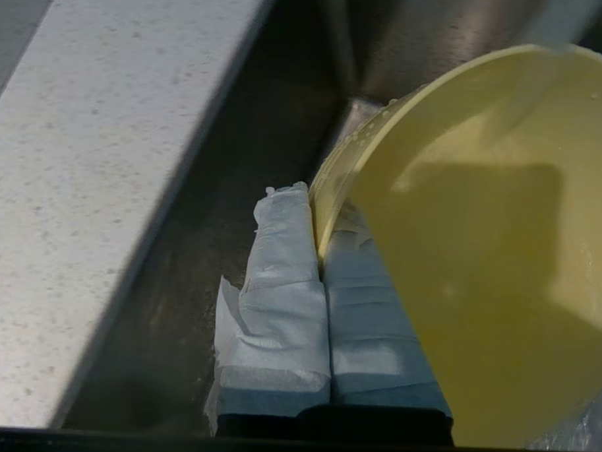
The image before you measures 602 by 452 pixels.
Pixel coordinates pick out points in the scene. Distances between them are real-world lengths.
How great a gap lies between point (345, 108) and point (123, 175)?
0.918 feet

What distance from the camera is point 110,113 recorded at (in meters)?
0.26

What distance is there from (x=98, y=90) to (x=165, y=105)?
0.05 meters

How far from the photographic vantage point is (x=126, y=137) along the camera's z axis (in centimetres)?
25.1

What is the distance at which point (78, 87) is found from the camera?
261 mm

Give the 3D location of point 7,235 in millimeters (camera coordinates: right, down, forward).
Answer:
(-182, 6, 248)

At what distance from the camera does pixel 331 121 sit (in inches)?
17.59

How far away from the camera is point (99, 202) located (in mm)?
245

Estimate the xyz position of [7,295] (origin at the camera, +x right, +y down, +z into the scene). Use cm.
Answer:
(-17.6, 4.2, 24.1)

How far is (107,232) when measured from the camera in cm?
24.2

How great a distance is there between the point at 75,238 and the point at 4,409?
10.3cm

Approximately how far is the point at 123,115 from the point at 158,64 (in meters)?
0.04

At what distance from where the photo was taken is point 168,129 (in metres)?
0.25

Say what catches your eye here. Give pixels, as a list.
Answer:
- small pale-yellow bowl (513, 249)

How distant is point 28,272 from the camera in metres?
0.24
